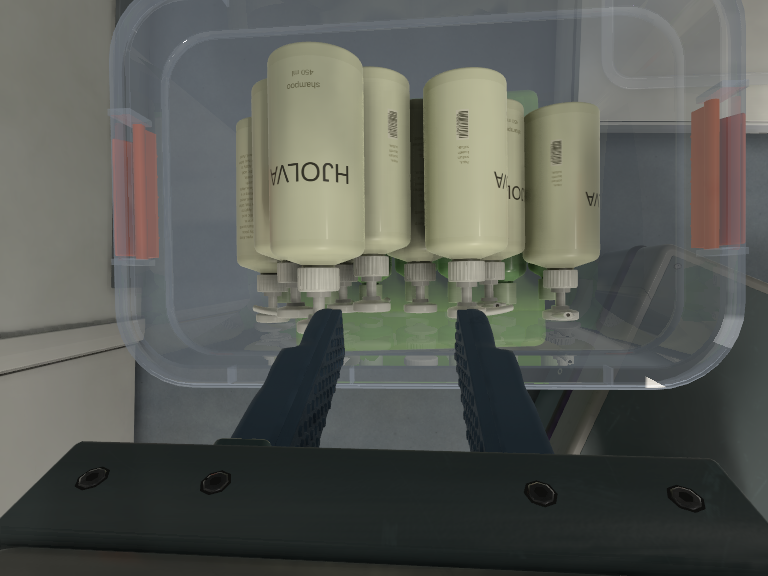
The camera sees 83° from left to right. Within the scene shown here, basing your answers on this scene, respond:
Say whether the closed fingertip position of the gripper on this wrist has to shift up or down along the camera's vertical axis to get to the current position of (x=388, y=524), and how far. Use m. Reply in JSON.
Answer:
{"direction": "down", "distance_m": 0.017}

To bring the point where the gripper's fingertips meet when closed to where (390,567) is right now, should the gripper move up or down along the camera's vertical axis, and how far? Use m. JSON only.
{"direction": "down", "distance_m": 0.019}

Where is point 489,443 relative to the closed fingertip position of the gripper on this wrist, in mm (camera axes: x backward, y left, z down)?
(69, -17, 17)

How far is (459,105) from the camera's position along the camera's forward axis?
31.9 cm

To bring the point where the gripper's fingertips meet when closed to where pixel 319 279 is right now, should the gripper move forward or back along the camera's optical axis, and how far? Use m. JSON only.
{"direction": "forward", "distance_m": 0.131}

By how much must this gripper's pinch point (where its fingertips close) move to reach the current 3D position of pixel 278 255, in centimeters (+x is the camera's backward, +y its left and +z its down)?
(-12.9, 7.7, -3.9)

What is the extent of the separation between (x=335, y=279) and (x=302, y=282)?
0.023 meters

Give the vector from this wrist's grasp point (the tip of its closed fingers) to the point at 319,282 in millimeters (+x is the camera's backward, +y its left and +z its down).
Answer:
(-131, 50, -20)

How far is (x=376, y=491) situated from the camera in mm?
66

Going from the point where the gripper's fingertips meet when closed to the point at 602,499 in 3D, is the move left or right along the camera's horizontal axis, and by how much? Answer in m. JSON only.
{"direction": "right", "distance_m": 0.026}

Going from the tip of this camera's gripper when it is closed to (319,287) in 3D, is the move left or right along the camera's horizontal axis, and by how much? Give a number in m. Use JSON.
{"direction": "left", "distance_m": 0.050}

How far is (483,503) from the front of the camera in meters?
0.064

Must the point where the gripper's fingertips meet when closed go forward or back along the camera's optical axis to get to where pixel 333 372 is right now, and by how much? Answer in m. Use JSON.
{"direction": "back", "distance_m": 0.019}

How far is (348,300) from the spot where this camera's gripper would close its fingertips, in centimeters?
25.6

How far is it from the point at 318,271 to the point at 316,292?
0.62 inches

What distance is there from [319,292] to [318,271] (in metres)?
0.016

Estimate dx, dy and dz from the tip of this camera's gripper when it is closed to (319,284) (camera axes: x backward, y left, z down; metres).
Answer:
(-0.131, 0.050, -0.019)

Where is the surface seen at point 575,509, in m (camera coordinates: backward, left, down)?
(-0.062, -0.028, 0.032)

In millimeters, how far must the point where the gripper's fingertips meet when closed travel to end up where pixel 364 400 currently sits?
826

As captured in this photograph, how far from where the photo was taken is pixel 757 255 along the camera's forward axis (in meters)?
0.887
